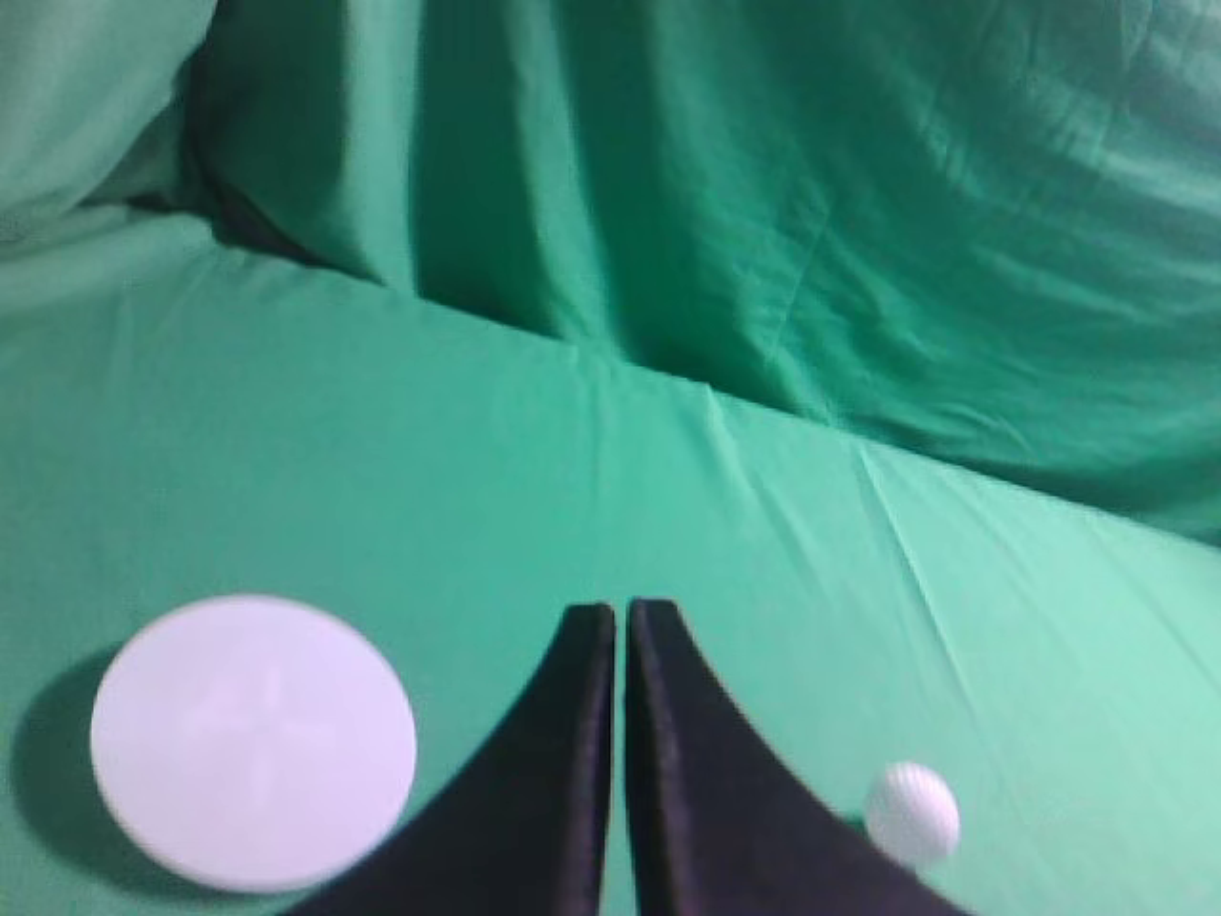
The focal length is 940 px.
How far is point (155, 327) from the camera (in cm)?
56.6
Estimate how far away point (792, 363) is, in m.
0.796
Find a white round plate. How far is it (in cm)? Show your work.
Position in the image: (252, 733)
Edge pixels: (90, 744), (414, 744)
Apparent size = 414 - 90 = 324 px
Real size ≈ 11.5 cm
Depth = focal length × real size / apparent size = 940 × 11.5 / 324 = 33.4 cm
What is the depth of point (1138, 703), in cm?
60.0
